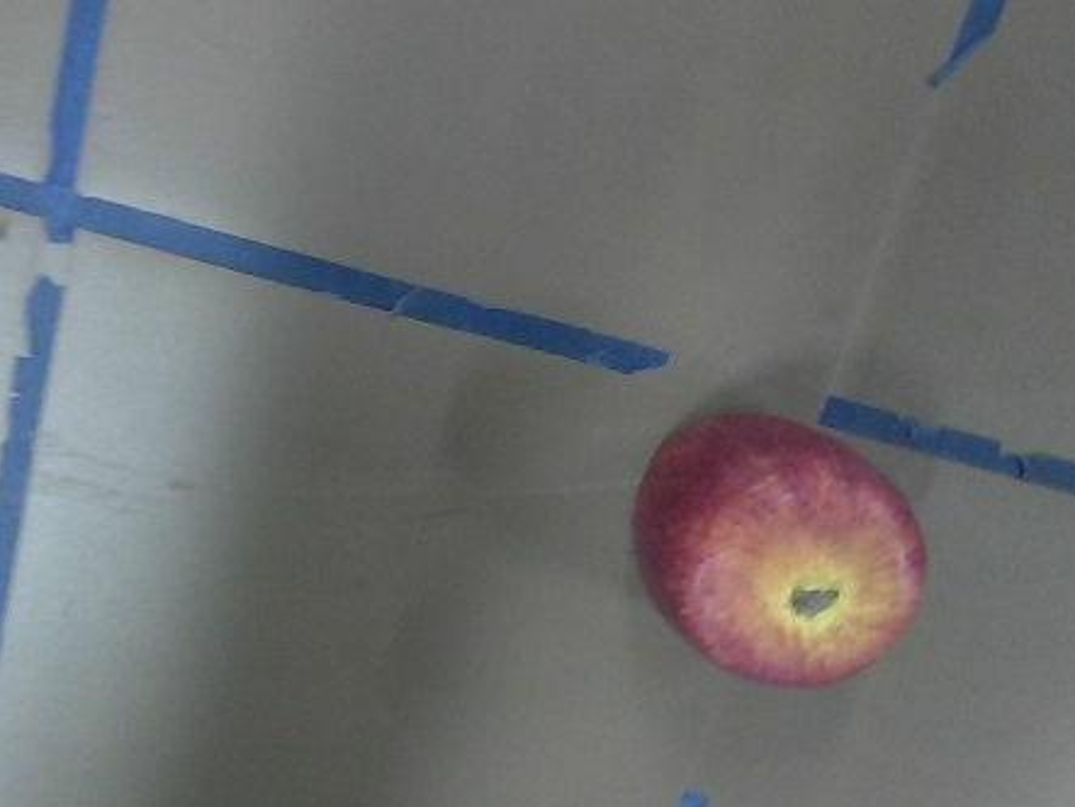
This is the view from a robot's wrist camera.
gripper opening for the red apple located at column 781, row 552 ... 8 centimetres
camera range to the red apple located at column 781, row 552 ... 30 centimetres
